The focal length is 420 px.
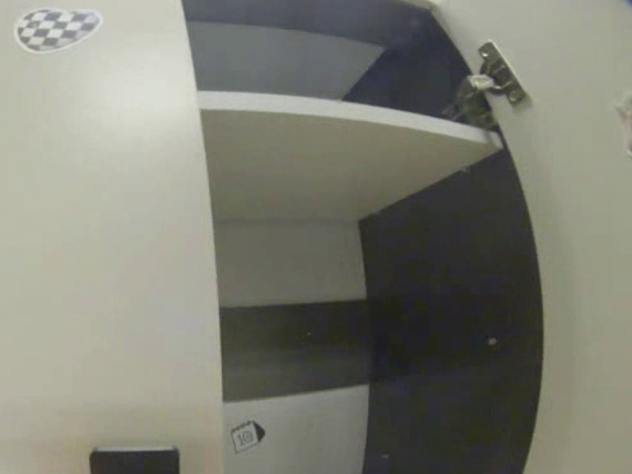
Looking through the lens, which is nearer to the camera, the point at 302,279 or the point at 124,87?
the point at 124,87

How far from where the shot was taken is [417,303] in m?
0.42

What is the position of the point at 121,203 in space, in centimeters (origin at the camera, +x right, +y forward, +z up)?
(-7.9, 15.5, 1.7)

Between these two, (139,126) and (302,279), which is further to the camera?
(302,279)

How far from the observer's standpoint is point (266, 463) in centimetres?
41.0

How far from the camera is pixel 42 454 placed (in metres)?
0.11

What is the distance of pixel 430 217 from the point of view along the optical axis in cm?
39.8

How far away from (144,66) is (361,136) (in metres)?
0.14

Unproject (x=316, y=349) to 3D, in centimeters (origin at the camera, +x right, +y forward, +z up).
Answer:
(0.6, 46.1, -14.5)

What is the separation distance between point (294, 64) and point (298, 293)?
11.07 inches

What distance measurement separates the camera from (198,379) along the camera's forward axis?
5.87 inches

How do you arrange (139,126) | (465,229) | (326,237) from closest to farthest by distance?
1. (139,126)
2. (465,229)
3. (326,237)

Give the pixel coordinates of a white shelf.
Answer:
(323, 125)

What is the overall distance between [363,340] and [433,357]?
0.12 meters

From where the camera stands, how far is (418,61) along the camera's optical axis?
36.0 centimetres

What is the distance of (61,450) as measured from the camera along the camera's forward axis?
11.6cm

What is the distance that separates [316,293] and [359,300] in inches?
2.38

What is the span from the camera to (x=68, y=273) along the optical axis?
13.7 cm
